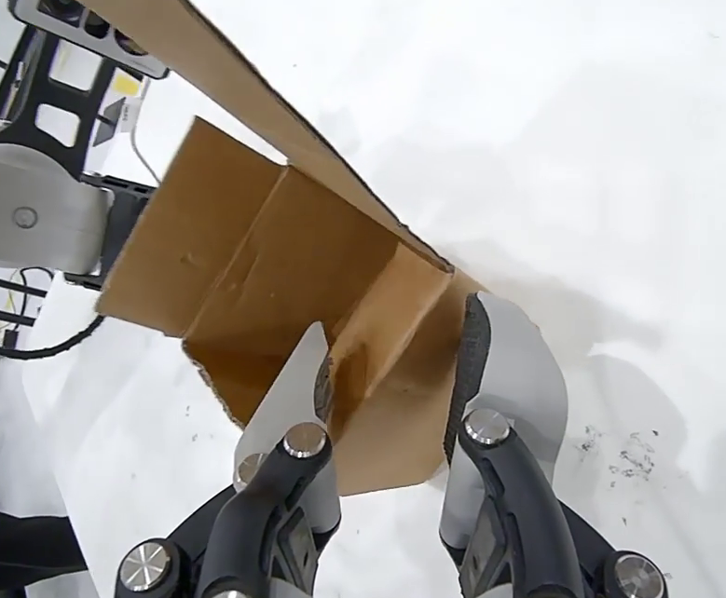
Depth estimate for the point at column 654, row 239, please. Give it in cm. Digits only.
15.5
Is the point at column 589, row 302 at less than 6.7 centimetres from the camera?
no
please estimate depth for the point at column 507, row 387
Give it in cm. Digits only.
9.1
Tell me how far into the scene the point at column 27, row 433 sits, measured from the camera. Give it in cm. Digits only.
220.9
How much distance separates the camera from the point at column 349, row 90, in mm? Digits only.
296
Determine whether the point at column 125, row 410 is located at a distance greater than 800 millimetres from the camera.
no
